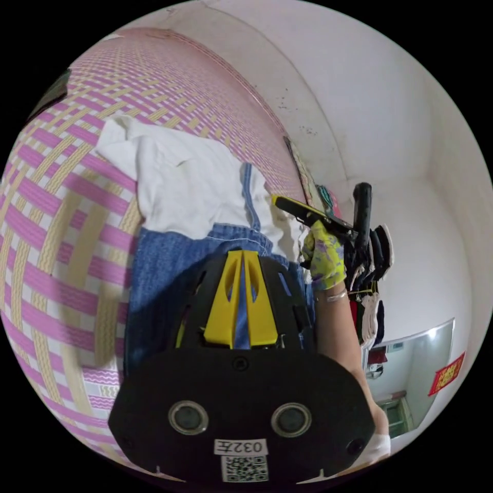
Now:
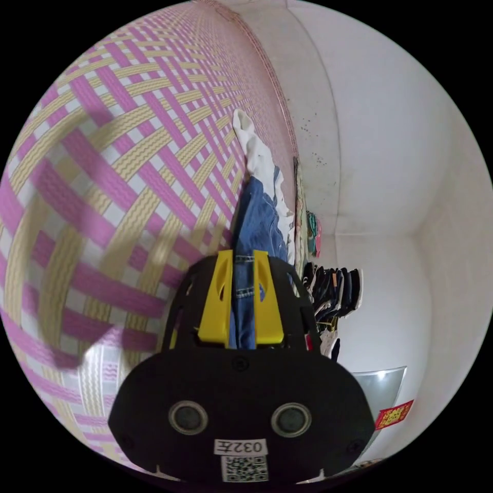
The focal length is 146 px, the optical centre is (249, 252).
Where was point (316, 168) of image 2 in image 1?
[309, 140]
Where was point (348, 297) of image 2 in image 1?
[379, 255]
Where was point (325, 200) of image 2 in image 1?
[329, 168]
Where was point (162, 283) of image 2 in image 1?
moved
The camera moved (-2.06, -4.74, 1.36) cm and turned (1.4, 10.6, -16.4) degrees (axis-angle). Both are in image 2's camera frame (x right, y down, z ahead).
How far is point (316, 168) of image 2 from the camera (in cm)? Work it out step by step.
Match in image 1: (309, 140)
Lens distortion: too large to triangulate
Estimated depth ≈ 134.4 cm
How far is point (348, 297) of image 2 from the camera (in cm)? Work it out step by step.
Match in image 1: (379, 255)
Lens distortion: too large to triangulate
Estimated depth ≈ 76.7 cm
